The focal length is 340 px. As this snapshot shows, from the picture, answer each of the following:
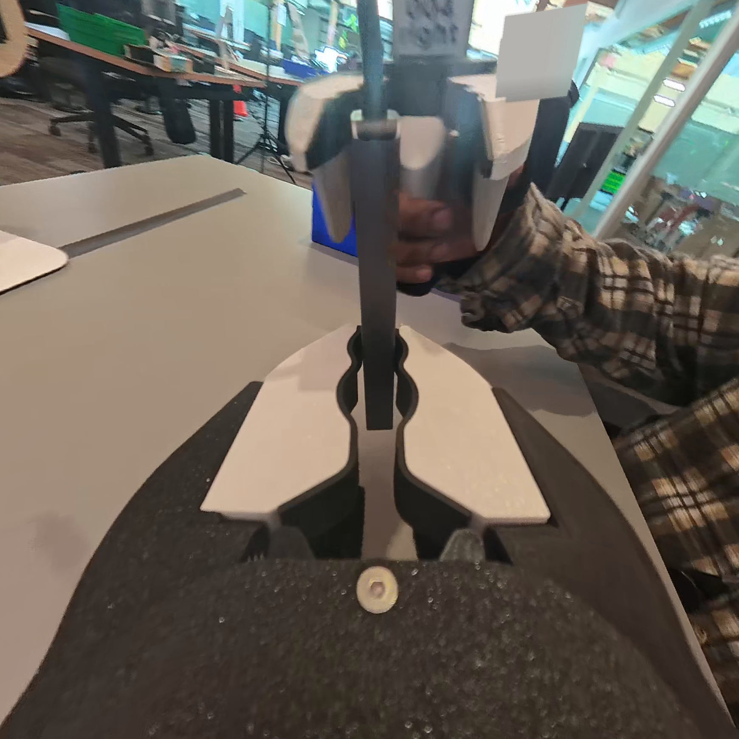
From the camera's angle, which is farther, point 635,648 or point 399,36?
point 399,36

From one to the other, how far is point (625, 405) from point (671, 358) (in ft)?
0.57

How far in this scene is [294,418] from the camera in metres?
0.08

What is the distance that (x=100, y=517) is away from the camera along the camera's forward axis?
0.632 feet

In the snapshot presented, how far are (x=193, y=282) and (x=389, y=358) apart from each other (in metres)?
0.34

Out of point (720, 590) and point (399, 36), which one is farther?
point (720, 590)

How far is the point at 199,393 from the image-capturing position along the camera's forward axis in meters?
0.27

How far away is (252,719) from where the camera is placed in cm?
4.1

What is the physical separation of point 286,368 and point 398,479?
47 mm

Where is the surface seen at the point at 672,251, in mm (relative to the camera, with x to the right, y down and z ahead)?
(2586, -1013, 2789)

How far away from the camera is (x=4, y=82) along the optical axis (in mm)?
2959

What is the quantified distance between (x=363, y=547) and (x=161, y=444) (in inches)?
5.76

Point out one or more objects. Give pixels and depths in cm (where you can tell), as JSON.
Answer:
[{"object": "grey table", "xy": [149, 299], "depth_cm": 33.5}, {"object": "thick dark cable", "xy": [367, 12]}, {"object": "slim dark USB hub", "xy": [375, 255], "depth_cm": 8.9}]

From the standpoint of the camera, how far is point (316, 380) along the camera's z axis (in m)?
0.10

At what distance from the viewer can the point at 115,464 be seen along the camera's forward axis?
0.21m

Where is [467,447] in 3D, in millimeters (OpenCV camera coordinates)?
(22, 17, 77)

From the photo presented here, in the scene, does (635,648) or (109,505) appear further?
(109,505)

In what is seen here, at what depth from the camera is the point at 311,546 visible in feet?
0.67
